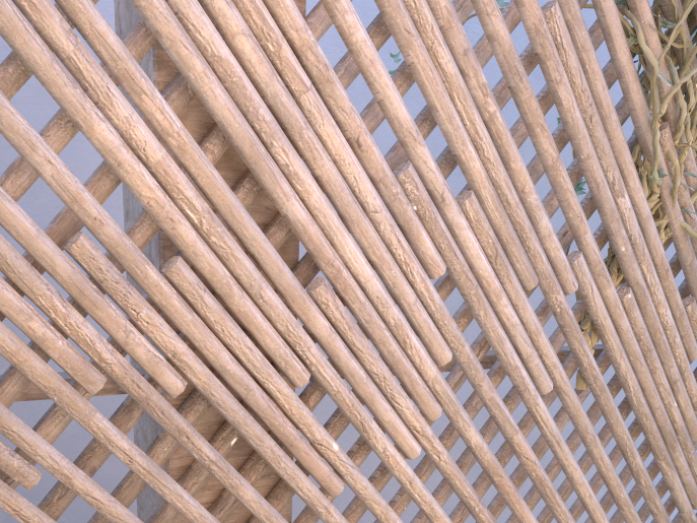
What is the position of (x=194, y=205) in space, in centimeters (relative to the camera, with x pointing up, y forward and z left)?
(7, 125, 21)

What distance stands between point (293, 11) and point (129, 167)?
0.32 meters

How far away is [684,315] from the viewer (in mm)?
1986

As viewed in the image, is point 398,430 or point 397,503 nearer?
point 398,430

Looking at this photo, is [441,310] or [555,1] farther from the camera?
[555,1]

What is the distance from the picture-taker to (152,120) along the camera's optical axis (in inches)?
48.0

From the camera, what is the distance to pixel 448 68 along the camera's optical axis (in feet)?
4.97

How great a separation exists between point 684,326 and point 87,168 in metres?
1.73

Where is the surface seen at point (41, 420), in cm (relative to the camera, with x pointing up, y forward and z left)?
(-21, 119, 44)

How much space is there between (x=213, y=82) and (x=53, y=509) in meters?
0.62

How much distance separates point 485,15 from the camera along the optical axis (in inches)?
61.5

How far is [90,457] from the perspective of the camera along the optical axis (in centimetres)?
121

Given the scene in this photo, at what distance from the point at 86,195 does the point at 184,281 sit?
0.17 metres

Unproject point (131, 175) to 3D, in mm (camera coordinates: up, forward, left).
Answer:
(103, 1194, 282)

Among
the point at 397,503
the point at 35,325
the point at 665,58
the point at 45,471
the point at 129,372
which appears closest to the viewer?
the point at 35,325

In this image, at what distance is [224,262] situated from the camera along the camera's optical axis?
1.29 m

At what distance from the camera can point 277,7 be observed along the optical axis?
4.35ft

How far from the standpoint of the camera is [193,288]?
1.25 m

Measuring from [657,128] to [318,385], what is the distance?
2.73 ft

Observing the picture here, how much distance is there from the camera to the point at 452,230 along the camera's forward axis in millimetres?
1556

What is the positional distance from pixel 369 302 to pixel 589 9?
2.53 m

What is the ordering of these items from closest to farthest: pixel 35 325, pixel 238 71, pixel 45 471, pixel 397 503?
pixel 35 325, pixel 238 71, pixel 397 503, pixel 45 471
